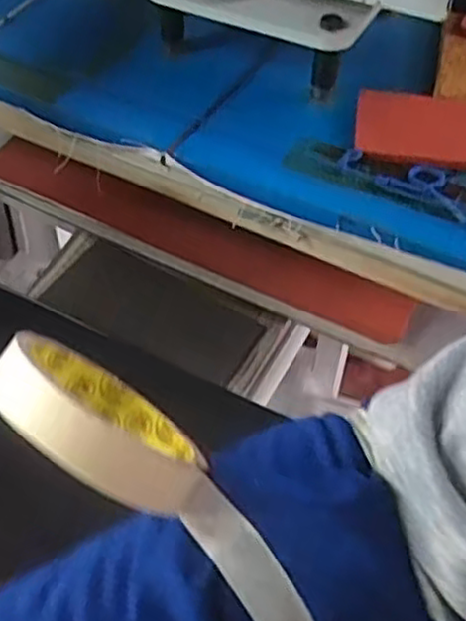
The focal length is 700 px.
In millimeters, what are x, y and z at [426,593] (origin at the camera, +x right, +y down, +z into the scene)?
(65, 95, 253)

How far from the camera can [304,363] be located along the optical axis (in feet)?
3.739

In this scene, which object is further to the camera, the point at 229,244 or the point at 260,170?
the point at 229,244

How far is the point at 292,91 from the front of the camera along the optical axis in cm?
58.8

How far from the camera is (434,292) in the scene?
514 millimetres

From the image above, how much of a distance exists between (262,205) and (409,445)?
1.012 ft

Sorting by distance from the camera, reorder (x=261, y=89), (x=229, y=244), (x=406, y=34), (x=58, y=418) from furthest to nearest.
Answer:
(x=229, y=244), (x=261, y=89), (x=406, y=34), (x=58, y=418)

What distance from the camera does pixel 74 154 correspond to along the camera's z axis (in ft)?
2.018

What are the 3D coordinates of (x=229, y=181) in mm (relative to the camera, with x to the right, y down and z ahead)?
(-3, -100, 536)

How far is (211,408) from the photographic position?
0.545m

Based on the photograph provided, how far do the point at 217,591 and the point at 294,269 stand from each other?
0.398 m

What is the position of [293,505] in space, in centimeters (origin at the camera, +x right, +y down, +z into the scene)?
(2.0, 6.5, 24.6)

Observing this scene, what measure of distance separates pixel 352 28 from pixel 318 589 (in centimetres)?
43.0

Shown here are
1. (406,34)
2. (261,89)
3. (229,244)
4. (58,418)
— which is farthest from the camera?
(229,244)

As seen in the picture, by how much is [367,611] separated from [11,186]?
60.6cm

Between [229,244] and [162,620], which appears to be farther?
[229,244]

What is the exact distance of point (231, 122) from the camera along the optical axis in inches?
22.27

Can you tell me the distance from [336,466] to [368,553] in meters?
0.029

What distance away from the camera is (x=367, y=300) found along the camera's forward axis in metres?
0.593

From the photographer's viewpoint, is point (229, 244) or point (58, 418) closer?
point (58, 418)

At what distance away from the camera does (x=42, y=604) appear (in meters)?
0.255

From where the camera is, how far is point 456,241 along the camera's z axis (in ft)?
1.601

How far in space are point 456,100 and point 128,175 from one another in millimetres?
282
